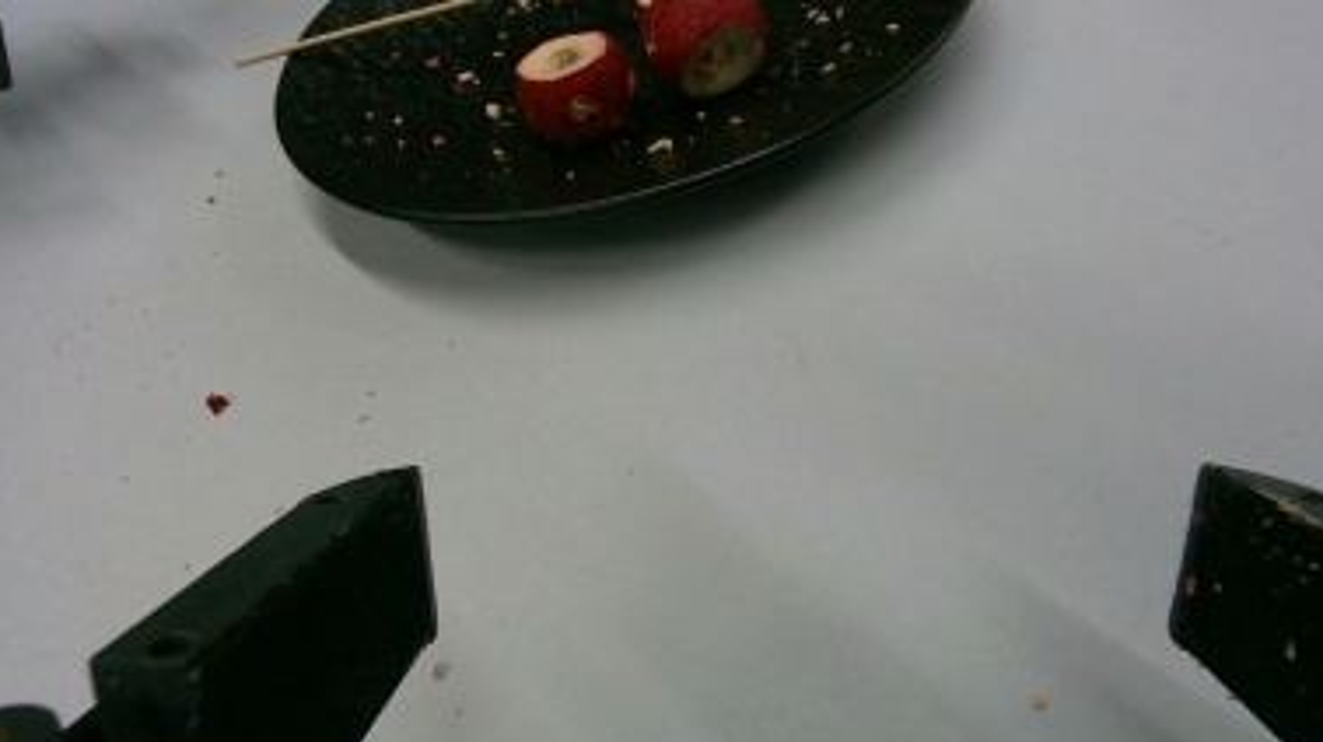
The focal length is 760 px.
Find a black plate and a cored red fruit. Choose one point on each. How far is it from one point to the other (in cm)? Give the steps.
Black plate: pixel (407, 138), depth: about 21.3 cm
Cored red fruit: pixel (575, 75), depth: about 18.4 cm
Difference in the image plane: about 5.3 cm
Depth difference = 21.3 - 18.4 = 2.9 cm
Total distance = sqrt(difference in the image plane^2 + depth difference^2) = sqrt(5.3^2 + 2.9^2) = 6.0 cm
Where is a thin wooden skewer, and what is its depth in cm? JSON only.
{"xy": [327, 40], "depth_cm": 24.1}
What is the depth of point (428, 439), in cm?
16.5
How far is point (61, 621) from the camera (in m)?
0.15
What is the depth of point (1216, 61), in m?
0.19
